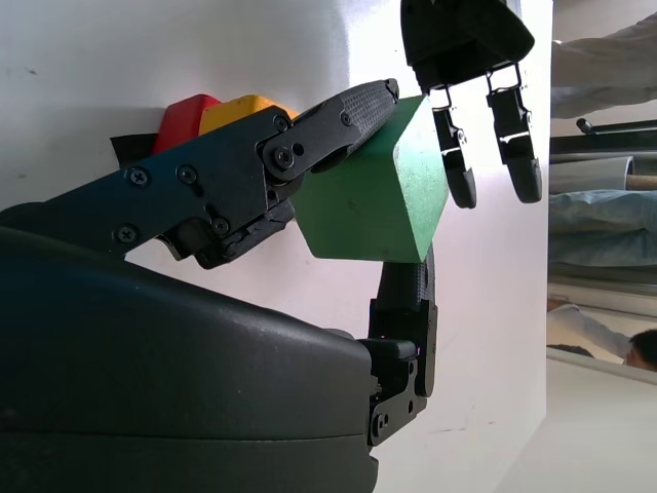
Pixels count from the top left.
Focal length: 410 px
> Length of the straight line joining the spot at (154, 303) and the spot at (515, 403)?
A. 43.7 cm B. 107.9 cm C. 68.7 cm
C. 68.7 cm
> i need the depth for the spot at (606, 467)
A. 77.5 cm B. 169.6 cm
A. 77.5 cm
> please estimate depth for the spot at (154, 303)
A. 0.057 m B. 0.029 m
A. 0.057 m
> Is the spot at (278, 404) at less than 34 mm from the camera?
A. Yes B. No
B. No
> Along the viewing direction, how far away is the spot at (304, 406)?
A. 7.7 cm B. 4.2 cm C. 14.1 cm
A. 7.7 cm
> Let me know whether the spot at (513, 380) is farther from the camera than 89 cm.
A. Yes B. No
B. No
